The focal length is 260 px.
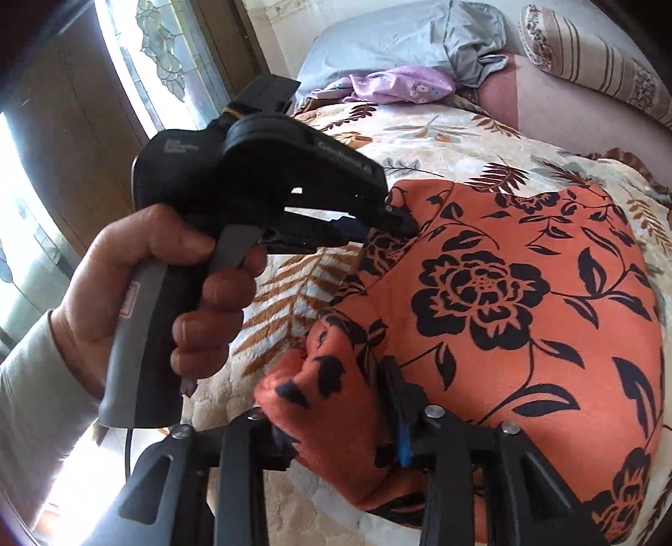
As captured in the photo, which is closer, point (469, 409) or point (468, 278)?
point (469, 409)

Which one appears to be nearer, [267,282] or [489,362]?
[489,362]

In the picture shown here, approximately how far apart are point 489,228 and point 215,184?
16.2 centimetres

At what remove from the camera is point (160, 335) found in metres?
0.089

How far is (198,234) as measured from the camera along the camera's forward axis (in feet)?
0.314

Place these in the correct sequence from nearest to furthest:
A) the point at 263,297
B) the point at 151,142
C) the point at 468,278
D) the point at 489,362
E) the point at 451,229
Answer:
the point at 151,142, the point at 489,362, the point at 468,278, the point at 451,229, the point at 263,297

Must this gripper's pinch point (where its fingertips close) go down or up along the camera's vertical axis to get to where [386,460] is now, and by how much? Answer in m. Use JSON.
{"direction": "down", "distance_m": 0.023}

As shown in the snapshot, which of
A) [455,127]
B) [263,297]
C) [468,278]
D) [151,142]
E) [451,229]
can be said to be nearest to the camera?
[151,142]

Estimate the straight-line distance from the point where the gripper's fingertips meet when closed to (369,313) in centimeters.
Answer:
3.1

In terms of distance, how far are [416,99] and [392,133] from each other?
136mm

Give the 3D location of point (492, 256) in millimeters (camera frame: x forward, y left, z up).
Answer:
(133, -90, 23)

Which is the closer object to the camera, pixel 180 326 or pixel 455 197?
pixel 180 326

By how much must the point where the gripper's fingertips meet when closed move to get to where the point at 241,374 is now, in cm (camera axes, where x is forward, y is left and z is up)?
(3.5, 7.0, -1.8)

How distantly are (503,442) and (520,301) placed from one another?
0.079 m

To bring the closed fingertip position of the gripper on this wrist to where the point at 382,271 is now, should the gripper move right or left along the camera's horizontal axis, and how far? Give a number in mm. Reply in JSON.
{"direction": "right", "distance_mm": 23}

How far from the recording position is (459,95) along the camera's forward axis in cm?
42.7

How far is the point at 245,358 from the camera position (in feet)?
0.562

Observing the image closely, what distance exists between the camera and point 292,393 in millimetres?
67

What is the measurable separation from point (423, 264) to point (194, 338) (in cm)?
12.5

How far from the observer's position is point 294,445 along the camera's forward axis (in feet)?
0.222

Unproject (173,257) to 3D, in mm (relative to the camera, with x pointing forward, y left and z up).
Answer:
(90, 69, 16)

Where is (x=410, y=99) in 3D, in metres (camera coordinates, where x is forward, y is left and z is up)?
(0.420, -0.150, 0.419)

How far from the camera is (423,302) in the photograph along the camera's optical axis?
0.130m

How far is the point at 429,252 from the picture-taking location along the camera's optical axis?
14.8cm

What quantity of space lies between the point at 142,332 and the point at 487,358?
0.152 metres

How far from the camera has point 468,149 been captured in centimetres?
31.1

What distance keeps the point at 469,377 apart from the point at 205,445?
4.23 inches
